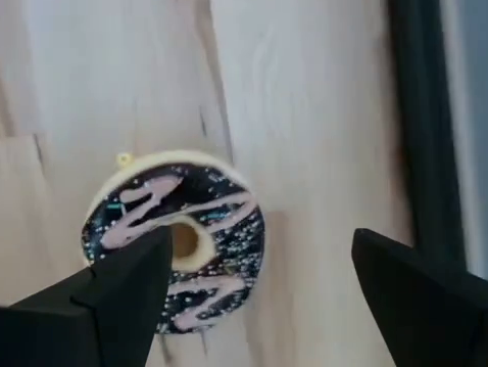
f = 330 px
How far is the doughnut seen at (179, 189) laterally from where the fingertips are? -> left by 1.3 in
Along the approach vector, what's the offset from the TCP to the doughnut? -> 1.2 in
